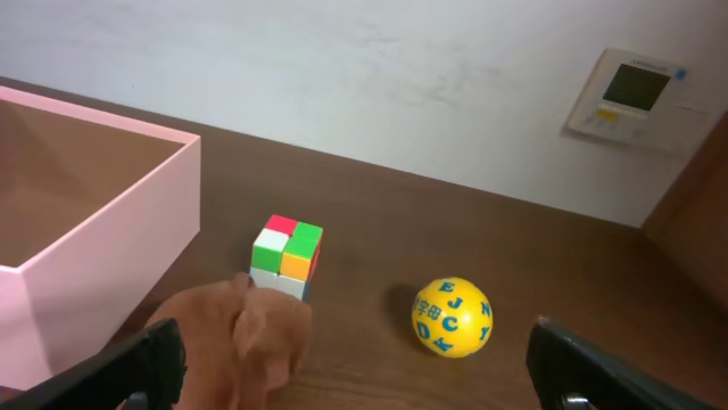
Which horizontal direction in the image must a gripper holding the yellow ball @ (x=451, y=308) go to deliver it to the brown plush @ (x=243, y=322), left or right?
left

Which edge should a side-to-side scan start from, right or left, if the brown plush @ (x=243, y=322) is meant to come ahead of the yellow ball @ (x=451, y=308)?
left

